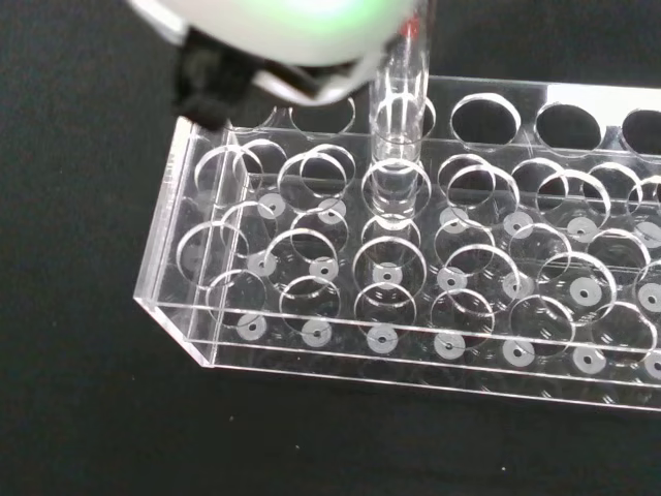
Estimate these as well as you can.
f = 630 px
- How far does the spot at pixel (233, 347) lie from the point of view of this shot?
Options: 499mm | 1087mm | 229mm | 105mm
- 229mm
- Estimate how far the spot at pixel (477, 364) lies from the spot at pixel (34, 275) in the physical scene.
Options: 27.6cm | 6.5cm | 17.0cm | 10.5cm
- 17.0cm
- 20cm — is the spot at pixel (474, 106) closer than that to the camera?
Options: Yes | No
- No
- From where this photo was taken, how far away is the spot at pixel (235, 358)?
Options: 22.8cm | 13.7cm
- 22.8cm
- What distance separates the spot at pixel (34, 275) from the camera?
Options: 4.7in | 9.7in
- 9.7in
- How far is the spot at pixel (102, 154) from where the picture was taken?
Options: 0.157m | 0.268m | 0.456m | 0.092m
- 0.268m
